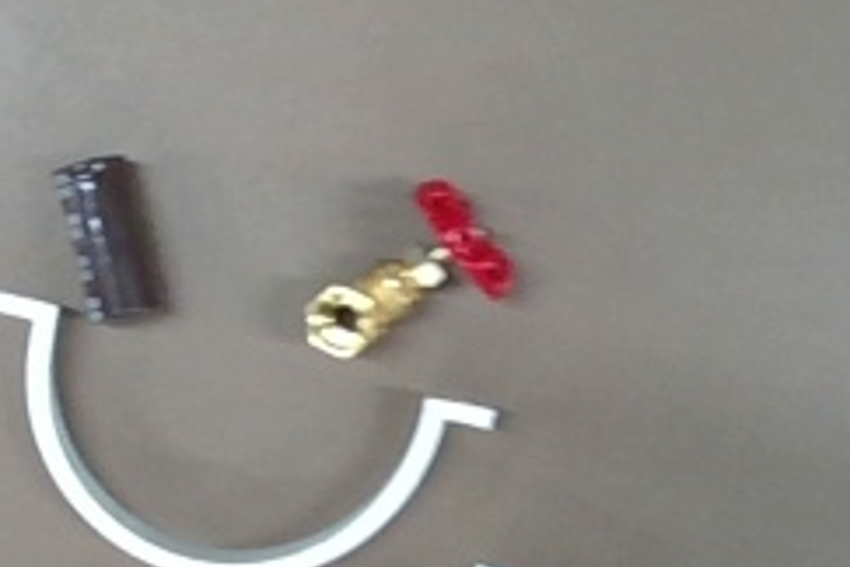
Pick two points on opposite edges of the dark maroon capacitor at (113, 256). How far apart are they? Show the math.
True span ≈ 6.1 cm
Endpoints: (91, 158), (127, 315)
Span in pixels = √((127 - 91)² + (315 - 158)²) = 161 px
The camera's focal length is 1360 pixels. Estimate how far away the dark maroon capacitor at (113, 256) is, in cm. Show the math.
Depth = focal length · true span / span in pixels = 1360 · 6.1 / 161 = 51.5 cm
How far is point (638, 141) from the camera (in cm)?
52.8
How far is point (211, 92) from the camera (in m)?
0.537
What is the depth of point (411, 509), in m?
0.545
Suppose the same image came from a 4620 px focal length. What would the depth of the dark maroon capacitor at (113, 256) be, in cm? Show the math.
Depth = focal length · true span / span in pixels = 4620 · 6.1 / 161 = 175.0 cm
